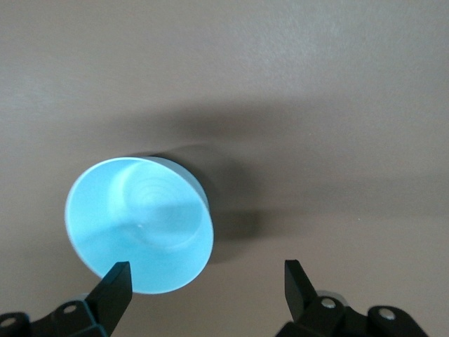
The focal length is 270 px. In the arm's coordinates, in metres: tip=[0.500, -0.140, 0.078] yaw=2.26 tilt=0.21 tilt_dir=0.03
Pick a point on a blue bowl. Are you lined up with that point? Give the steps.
Blue bowl: at (139, 223)
Where the gripper would land: (227, 203)
Offset right in the image ≈ -0.085 m
Offset up in the image ≈ -0.020 m
Image right, in the arm's axes = (cos(yaw), sin(yaw)) = (cos(2.26), sin(2.26)) = (-0.636, 0.772)
Image up, in the arm's axes = (-sin(yaw), cos(yaw)) = (-0.772, -0.636)
Move = offset right * image right + offset up * image up = -0.085 * (-0.636, 0.772) + (-0.020) * (-0.772, -0.636) = (0.070, -0.053) m
Target = tip + move = (0.500, -0.140) + (0.070, -0.053) = (0.570, -0.193) m
Distance to move = sqrt(0.070^2 + (-0.053)^2) = 0.088 m
Lined up (within 0.02 m)? 0.088 >= 0.02, so no
